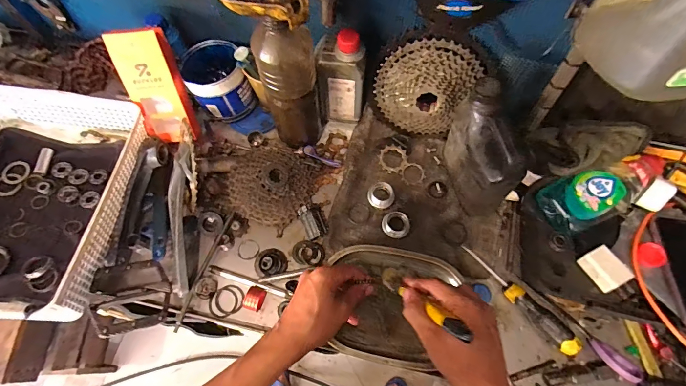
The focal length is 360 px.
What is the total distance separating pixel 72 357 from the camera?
1114mm

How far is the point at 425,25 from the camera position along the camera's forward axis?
0.492 meters

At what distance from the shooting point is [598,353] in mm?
498

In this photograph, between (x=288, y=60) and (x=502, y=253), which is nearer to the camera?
(x=288, y=60)

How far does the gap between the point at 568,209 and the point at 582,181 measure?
0.043 metres

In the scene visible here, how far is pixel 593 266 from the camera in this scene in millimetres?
462

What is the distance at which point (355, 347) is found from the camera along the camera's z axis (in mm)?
514

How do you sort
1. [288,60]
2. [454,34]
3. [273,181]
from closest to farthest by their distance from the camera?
1. [288,60]
2. [454,34]
3. [273,181]

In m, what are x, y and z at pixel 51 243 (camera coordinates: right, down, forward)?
(-0.429, 0.074, 0.529)

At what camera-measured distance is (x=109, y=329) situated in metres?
0.444

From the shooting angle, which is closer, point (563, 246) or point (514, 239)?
point (563, 246)

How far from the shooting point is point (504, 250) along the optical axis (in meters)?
0.564

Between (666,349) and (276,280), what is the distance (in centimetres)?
55.4

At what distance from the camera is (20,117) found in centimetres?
60.0

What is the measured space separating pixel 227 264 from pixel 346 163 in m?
0.251

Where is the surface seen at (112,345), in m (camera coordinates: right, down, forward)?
(-0.817, 0.540, 1.272)

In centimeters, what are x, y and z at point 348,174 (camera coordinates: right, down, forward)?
(0.9, -3.1, 60.4)

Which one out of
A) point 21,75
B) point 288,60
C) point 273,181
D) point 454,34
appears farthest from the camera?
point 21,75

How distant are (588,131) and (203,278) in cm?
59.0

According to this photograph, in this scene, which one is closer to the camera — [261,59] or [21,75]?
[261,59]

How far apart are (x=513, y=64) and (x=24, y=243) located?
0.754 meters

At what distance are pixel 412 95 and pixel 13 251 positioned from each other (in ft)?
2.040

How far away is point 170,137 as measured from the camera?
62.6cm
